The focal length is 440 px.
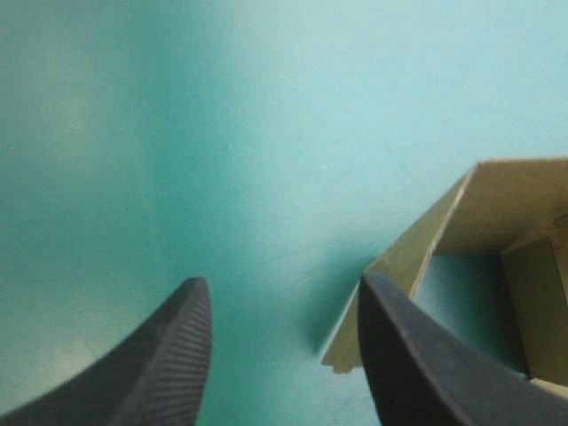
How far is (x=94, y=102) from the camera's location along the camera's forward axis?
0.385m

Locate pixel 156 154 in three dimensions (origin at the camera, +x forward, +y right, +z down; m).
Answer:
(0.376, -0.106, -0.031)

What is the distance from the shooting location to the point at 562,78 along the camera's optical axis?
0.397 m

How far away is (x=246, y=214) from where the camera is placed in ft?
1.200

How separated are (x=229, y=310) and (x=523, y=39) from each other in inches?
13.99

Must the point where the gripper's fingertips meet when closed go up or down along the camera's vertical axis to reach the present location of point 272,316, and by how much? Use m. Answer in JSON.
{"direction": "down", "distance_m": 0.068}

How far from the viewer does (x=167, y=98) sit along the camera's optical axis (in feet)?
1.270

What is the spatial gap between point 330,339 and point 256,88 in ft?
0.727

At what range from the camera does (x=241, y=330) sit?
345 mm

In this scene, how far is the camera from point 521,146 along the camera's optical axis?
0.383 metres

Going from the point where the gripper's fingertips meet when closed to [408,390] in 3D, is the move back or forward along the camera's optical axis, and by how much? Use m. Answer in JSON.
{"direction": "back", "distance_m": 0.040}

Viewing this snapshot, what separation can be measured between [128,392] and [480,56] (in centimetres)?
42.0

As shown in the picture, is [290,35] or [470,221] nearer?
[470,221]

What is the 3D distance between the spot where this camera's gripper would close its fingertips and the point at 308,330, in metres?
0.240

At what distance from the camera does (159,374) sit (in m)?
0.076

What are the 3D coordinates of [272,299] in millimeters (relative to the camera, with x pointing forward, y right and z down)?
(351, -6, 87)

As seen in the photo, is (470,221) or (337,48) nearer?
(470,221)

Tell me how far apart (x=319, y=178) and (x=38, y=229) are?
0.768 feet

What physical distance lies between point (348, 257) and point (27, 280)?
25.6cm

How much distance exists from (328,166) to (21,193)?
25.6 centimetres

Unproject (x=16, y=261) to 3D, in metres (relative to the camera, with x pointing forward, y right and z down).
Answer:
(0.354, -0.210, 0.056)

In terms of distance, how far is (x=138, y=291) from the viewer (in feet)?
1.150

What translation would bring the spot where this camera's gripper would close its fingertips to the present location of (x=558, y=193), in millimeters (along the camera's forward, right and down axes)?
(121, 149, -30)

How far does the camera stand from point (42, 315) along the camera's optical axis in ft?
1.133
